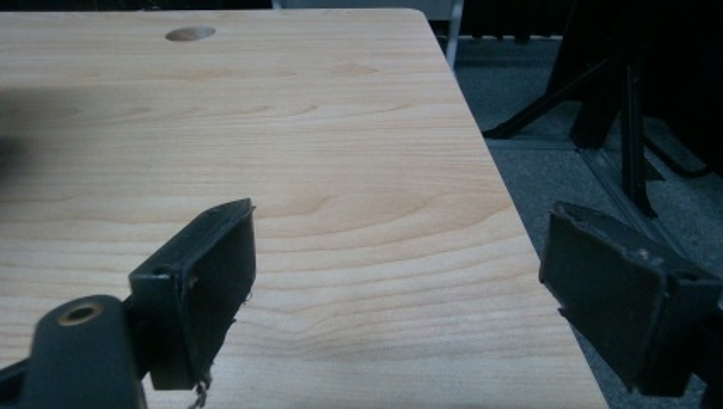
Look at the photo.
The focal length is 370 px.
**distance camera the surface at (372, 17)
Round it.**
The surface at (372, 17) lies at roughly 42 cm from the camera.

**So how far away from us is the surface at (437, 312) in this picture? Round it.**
Relative to the camera, the surface at (437, 312) sits at a depth of 14 cm.

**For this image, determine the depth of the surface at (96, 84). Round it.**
The surface at (96, 84) has a depth from the camera of 30 cm.

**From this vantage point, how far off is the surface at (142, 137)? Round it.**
The surface at (142, 137) has a depth from the camera of 23 cm.

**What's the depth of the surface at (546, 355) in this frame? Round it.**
Seen from the camera, the surface at (546, 355) lies at a depth of 13 cm.

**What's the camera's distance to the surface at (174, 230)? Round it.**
The distance from the camera to the surface at (174, 230) is 17 cm.

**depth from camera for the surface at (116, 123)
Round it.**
The surface at (116, 123) lies at roughly 25 cm from the camera.

